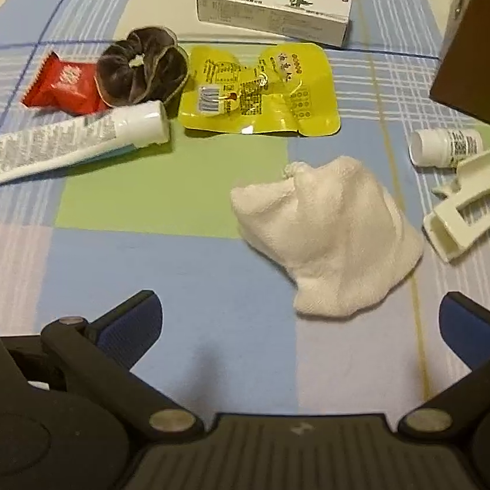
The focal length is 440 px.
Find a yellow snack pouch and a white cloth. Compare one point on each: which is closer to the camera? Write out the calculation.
Yellow snack pouch: at (289, 92), depth ≈ 29.9 cm
White cloth: at (331, 225), depth ≈ 20.6 cm
Comparison: 20.6 < 29.9
Answer: white cloth
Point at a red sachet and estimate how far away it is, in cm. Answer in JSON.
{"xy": [64, 84], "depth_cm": 27.1}
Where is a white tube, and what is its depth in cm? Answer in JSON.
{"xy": [102, 134], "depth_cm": 25.2}
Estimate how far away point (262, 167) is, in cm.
28.1
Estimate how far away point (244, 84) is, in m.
0.298
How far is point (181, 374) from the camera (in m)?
0.208
